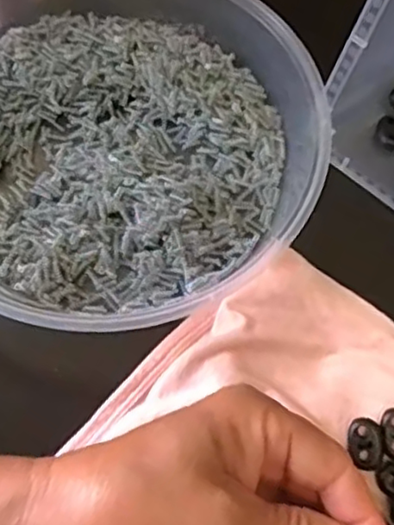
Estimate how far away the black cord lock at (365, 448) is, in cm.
27.6
